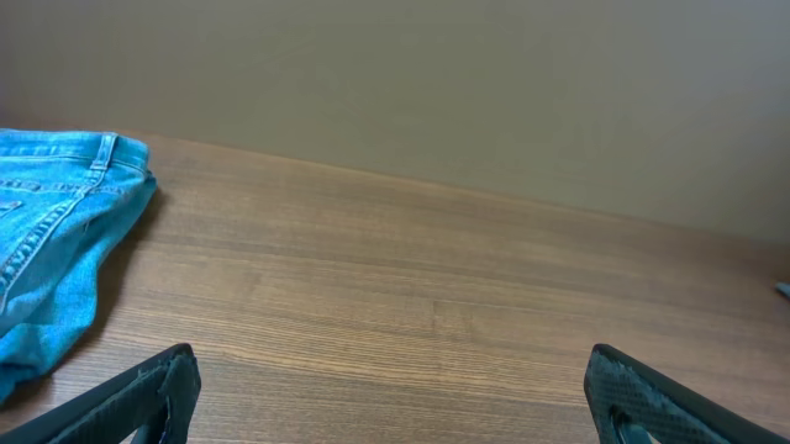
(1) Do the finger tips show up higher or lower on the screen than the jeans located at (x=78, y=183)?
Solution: lower
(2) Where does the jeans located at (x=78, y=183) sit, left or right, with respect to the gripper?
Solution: left
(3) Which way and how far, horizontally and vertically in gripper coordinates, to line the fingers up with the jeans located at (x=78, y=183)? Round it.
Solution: 28 centimetres left; 5 centimetres down
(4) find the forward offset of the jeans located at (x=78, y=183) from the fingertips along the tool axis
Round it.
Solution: ~25 centimetres
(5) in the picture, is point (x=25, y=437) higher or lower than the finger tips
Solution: lower
